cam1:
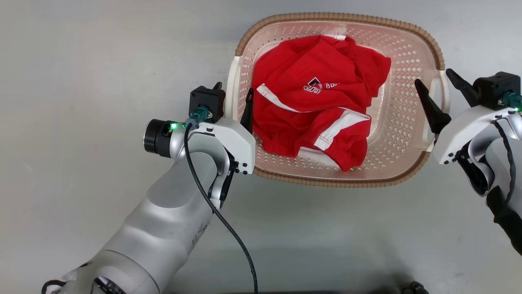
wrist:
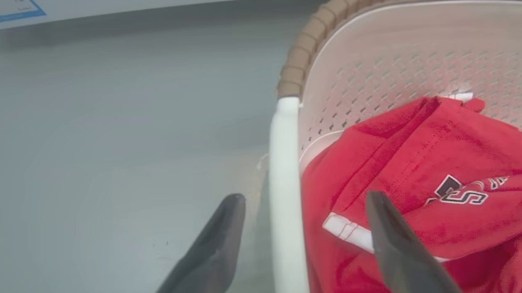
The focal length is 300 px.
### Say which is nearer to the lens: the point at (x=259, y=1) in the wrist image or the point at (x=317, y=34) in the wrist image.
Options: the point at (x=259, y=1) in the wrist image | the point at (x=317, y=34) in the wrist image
the point at (x=317, y=34) in the wrist image

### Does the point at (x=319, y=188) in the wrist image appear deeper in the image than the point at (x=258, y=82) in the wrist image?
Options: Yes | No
No

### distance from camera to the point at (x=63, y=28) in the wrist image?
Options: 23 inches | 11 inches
11 inches

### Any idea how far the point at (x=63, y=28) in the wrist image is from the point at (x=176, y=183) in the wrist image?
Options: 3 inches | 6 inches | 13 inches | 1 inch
6 inches

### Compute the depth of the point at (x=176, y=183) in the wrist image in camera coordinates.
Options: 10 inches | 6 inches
10 inches

